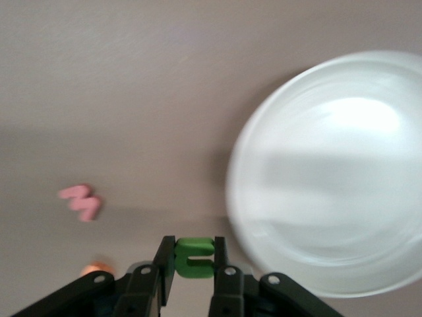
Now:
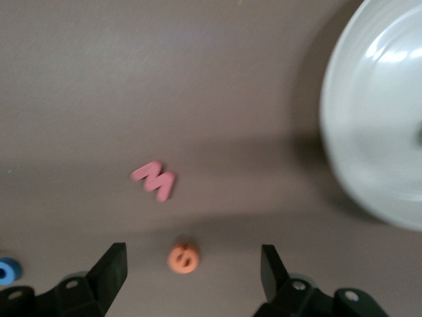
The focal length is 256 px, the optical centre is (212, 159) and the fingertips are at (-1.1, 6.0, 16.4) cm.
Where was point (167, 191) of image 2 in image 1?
[91, 214]
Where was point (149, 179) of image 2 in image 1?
[75, 200]
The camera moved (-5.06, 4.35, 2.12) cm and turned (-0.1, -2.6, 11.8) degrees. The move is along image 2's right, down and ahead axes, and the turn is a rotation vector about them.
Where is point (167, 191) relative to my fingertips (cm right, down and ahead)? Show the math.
In image 1: (91, 214)
Lens distortion: small
With the camera's turn undone = (91, 214) rotated by (0.1, 2.6, -11.8) degrees = (118, 234)
Disparity in x = 118 - 167 = -49 px
Pixels from centre = 118 - 212 = -94 px
Depth = (focal length × move right - pixels from centre × move ahead) / disparity = (256 × (-5.06) - (-94) × 2.12) / (-49) = (-1295.36 - (-199.28)) / (-49) = -1096.08 / (-49) = 22.4 cm
Right of the camera = (x - centre x) × depth / focal length = (167 - 212) × 22.4 / 256 = -3.9 cm
Down from the camera = (y - centre y) × depth / focal length = (191 - 159) × 22.4 / 256 = 2.8 cm
Offset = (right, down, depth) - fingertips = (-3.9, 2.8, 22.4) - (-1.1, 6.0, 16.4) = (-2.8, -3.2, 6.0) cm
Would closing now pinch that exact spot? no
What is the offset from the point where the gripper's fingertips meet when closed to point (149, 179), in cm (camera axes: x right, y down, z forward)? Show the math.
In image 1: (75, 200)
Lens distortion: small
With the camera's turn undone = (75, 200) rotated by (0.1, 2.6, -11.8) degrees = (100, 224)
Disparity in x = 100 - 149 = -49 px
Pixels from centre = 100 - 212 = -112 px
Depth = (focal length × move right - pixels from centre × move ahead) / disparity = (256 × (-5.06) - (-112) × 2.12) / (-49) = (-1295.36 - (-237.44)) / (-49) = -1057.92 / (-49) = 21.6 cm
Right of the camera = (x - centre x) × depth / focal length = (149 - 212) × 21.6 / 256 = -5.3 cm
Down from the camera = (y - centre y) × depth / focal length = (179 - 159) × 21.6 / 256 = 1.7 cm
Offset = (right, down, depth) - fingertips = (-5.3, 1.7, 21.6) - (-1.1, 6.0, 16.4) = (-4.2, -4.3, 5.2) cm
Would closing now pinch that exact spot? no
